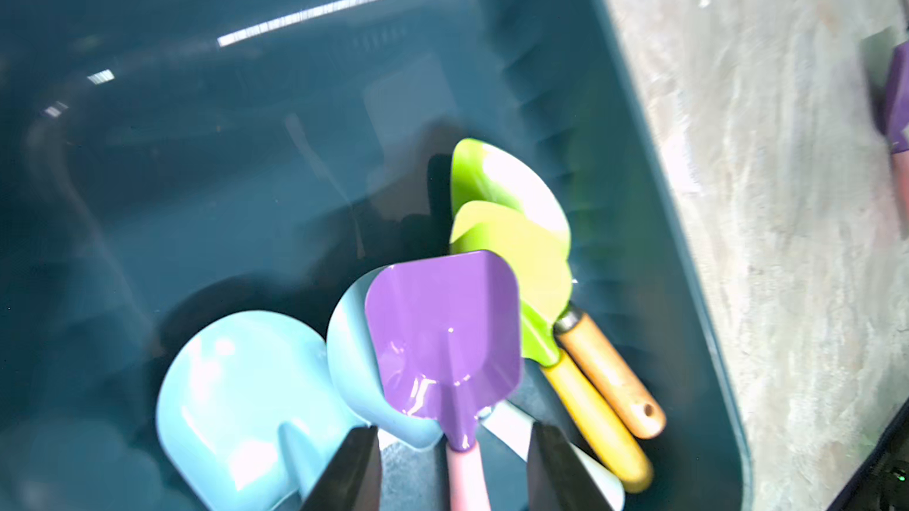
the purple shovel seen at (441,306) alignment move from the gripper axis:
left 0.005 m, down 0.023 m
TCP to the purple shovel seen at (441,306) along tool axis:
0.077 m
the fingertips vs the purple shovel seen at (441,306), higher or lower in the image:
lower
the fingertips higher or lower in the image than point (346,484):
higher
